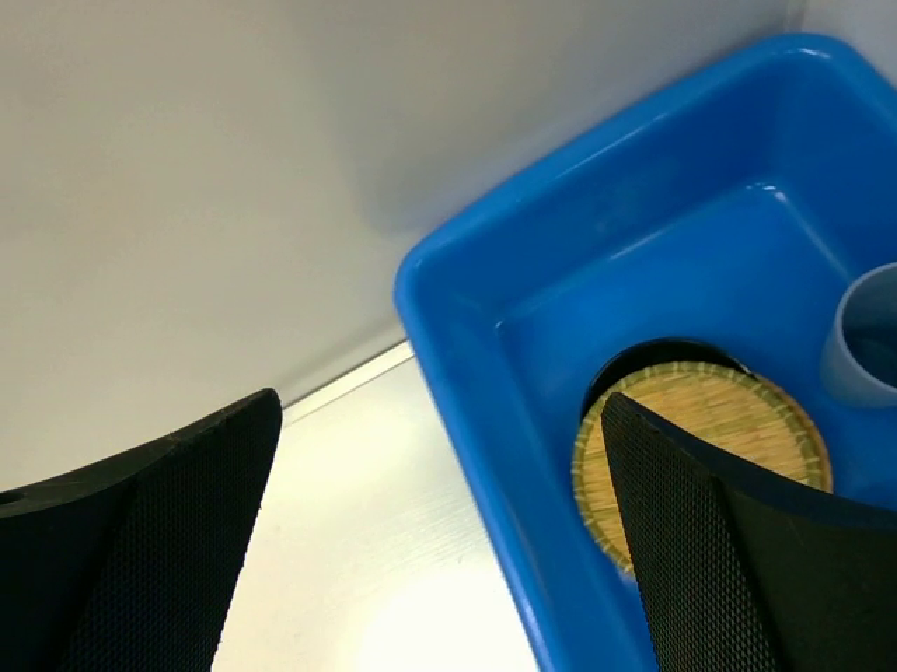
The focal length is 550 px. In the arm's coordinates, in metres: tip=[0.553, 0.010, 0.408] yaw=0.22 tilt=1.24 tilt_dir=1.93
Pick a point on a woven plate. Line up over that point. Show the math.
Woven plate: pixel (730, 409)
Going straight down, the gripper lands at: (623, 490)
Offset right in the image ≈ 0.094 m
Offset up in the image ≈ 0.058 m
Image right, in the arm's axes = (cos(yaw), sin(yaw)) = (cos(0.22), sin(0.22)) = (0.976, 0.218)
Image up, in the arm's axes = (-sin(yaw), cos(yaw)) = (-0.218, 0.976)
Move = offset right * image right + offset up * image up = 0.094 * (0.976, 0.218) + 0.058 * (-0.218, 0.976) = (0.079, 0.077) m
Target = tip + move = (0.553, 0.010) + (0.079, 0.077) = (0.632, 0.087) m
Length of the move = sqrt(0.079^2 + 0.077^2) = 0.110 m
Lined up already (within 0.02 m)? 0.110 >= 0.02, so no
